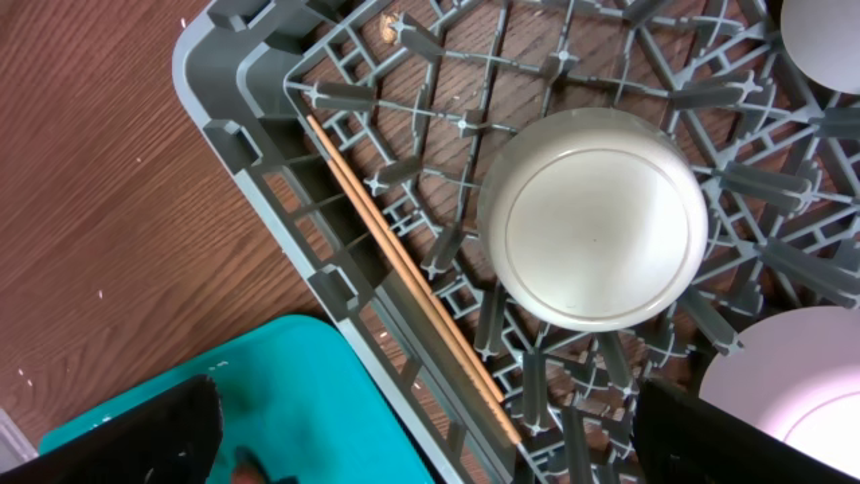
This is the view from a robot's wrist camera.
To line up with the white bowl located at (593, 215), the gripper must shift right.
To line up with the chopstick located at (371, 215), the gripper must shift left.
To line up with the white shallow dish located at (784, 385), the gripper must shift right.
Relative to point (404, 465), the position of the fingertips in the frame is higher.
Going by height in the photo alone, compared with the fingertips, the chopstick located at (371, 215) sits higher.
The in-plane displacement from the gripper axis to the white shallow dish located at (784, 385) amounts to 17.1 cm right and 7.8 cm down.
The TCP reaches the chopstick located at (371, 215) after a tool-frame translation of 3.9 cm left, 3.8 cm down and 20.9 cm forward.
